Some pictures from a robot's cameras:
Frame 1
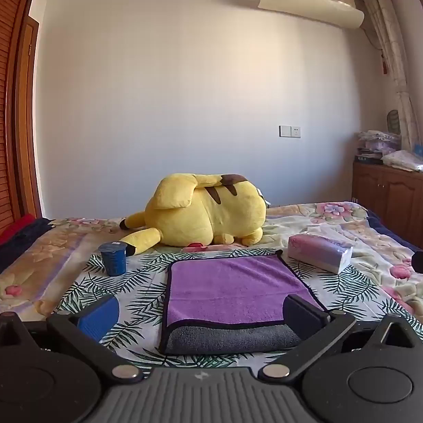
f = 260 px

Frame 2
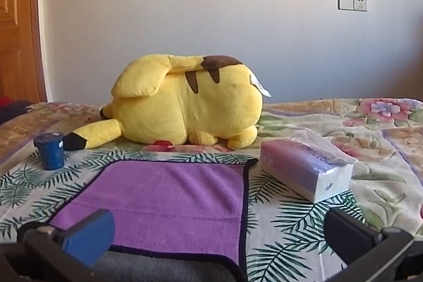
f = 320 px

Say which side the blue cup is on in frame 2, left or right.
left
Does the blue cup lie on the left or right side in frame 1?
left
